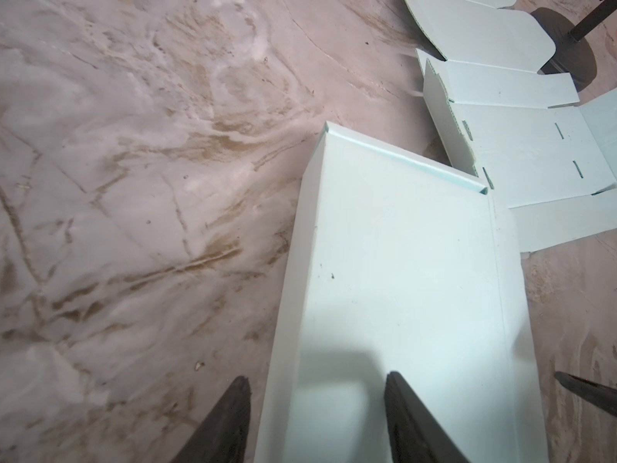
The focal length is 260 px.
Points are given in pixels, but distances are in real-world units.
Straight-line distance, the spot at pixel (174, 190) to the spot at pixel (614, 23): 32 inches.
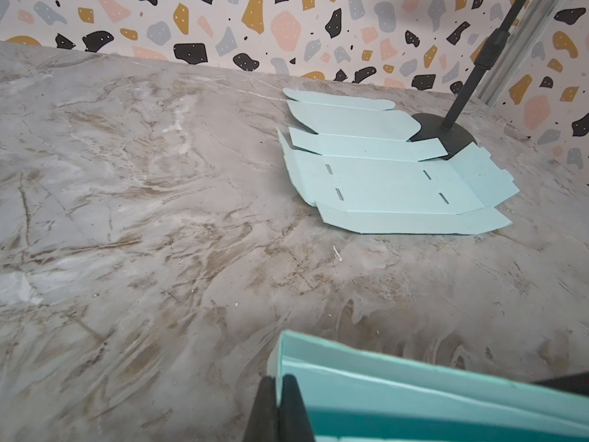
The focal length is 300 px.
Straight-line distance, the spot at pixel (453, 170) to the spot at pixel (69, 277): 18 inches.
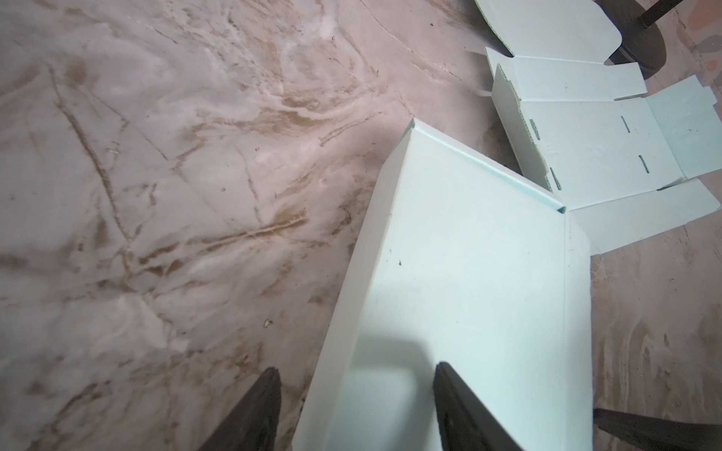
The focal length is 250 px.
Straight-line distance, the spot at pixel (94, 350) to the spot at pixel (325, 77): 7 inches.
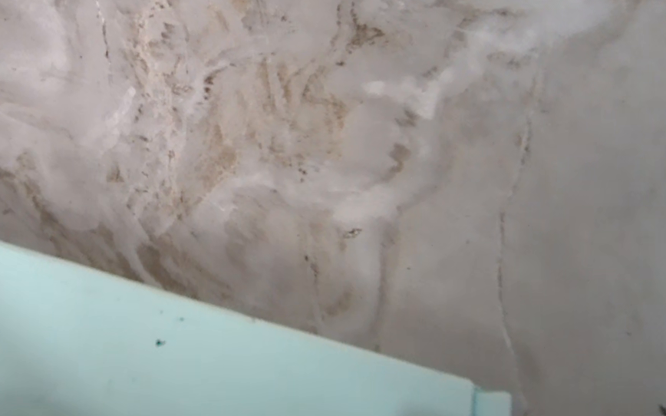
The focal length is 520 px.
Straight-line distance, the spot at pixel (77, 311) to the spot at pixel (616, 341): 6 inches.
